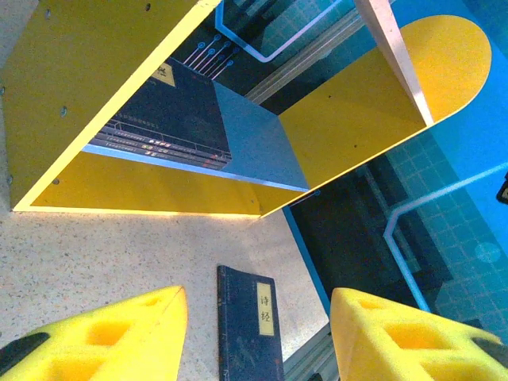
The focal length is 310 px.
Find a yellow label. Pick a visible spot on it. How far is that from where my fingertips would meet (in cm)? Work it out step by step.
Where the fingertips would meet: at (258, 303), depth ≈ 9.3 cm
Yellow label: at (265, 313), depth ≈ 56.6 cm
Forward = object depth - fingertip depth = 56.6 - 9.3 = 47.3 cm
Right of the fingertips ≈ 2.0 cm
Down from the fingertips ≈ 19.3 cm
Straight-line distance = √(forward² + right² + down²) = √(47.3² + 2.0² + 19.3²) = 51.1 cm
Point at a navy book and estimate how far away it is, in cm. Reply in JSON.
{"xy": [249, 332], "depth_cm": 51.4}
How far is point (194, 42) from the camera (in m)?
0.724
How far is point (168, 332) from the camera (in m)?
0.076
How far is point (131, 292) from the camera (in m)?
0.401
